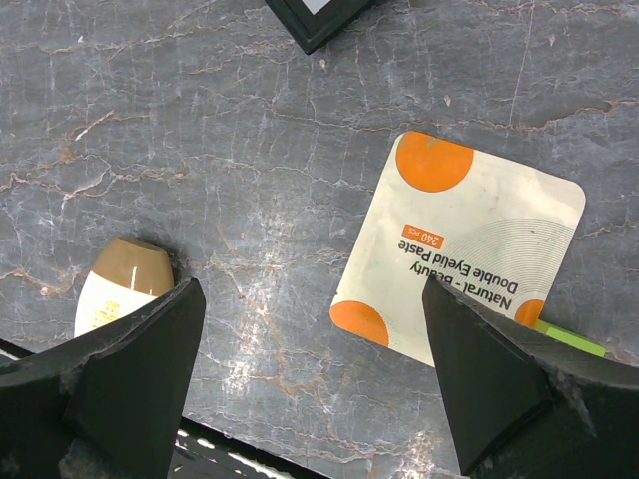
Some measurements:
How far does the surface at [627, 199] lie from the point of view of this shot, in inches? 8.2 inches
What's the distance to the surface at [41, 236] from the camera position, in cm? 28.9 centimetres
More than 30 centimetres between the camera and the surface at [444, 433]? no
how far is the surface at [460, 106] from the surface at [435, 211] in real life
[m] 0.057 metres
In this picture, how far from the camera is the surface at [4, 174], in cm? 29.8 centimetres
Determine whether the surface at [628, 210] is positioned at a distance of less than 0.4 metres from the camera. yes
